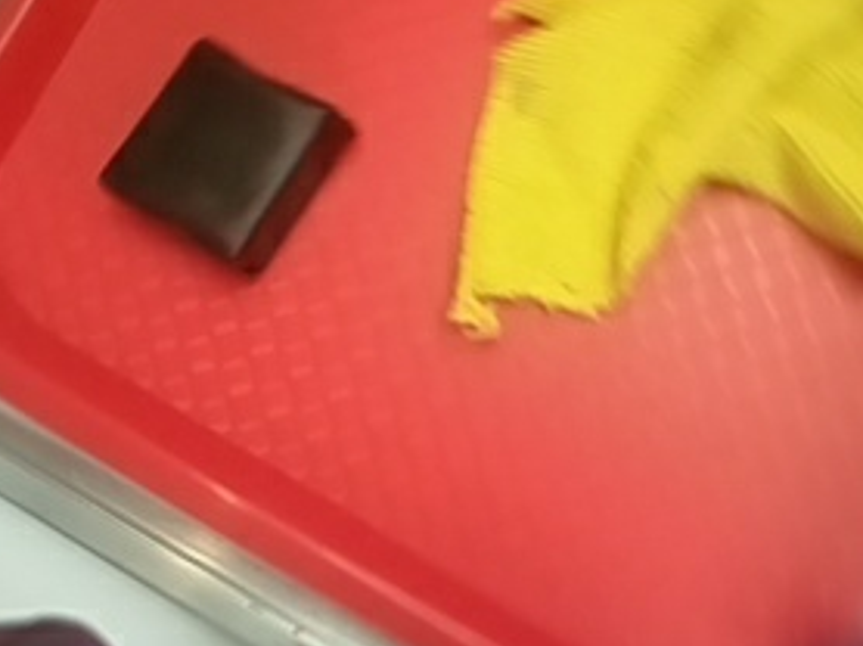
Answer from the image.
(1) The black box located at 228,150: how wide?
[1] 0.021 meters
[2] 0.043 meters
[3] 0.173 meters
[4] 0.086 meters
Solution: [2]
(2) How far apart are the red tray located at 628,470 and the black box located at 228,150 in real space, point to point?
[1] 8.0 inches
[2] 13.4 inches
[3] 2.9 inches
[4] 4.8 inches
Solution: [4]
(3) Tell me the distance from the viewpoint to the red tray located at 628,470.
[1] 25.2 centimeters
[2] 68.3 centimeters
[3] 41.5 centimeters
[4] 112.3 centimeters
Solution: [1]
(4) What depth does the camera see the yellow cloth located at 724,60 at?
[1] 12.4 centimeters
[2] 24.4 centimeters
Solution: [2]
